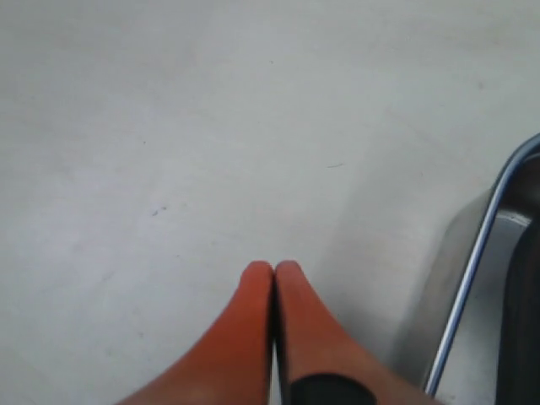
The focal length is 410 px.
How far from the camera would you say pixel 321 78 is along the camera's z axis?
20.8 cm

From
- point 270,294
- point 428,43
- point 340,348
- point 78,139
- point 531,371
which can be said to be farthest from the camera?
point 428,43

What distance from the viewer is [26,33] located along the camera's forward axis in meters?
0.21

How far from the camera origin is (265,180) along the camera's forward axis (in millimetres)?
191

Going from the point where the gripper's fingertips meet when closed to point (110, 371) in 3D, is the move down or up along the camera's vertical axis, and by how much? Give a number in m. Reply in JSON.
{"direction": "down", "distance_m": 0.043}

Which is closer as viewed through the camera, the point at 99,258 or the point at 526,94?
the point at 99,258

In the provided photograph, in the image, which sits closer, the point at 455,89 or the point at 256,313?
the point at 256,313

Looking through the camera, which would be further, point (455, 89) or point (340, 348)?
point (455, 89)

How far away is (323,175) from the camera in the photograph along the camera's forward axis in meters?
0.19

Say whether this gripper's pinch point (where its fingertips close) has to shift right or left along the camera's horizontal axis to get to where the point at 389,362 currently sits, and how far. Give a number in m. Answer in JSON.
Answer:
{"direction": "right", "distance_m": 0.048}

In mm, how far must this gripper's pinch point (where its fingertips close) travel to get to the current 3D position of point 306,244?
66

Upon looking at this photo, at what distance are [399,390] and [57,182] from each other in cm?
17.2

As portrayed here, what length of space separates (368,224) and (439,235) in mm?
32

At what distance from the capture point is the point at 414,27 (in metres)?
0.22

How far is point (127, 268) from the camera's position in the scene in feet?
0.58

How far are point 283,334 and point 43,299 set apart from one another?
12.9 cm

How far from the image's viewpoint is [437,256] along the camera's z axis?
18.5 cm

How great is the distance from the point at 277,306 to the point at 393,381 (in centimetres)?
3.9

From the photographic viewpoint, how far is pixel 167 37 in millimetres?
210

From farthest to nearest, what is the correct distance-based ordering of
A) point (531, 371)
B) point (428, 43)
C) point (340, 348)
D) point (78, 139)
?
1. point (428, 43)
2. point (78, 139)
3. point (531, 371)
4. point (340, 348)

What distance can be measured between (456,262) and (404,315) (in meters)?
0.03

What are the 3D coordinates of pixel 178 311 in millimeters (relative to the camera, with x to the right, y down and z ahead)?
(-38, 53, 174)

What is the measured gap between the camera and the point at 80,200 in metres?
0.18

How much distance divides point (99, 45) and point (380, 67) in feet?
0.46

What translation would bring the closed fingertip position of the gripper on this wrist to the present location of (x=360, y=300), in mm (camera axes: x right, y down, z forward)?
(38, 18, 59)

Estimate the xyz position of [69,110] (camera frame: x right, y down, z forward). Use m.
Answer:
(-0.093, -0.034, 0.196)

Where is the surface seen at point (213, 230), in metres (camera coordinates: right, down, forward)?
(-0.024, 0.021, 0.184)
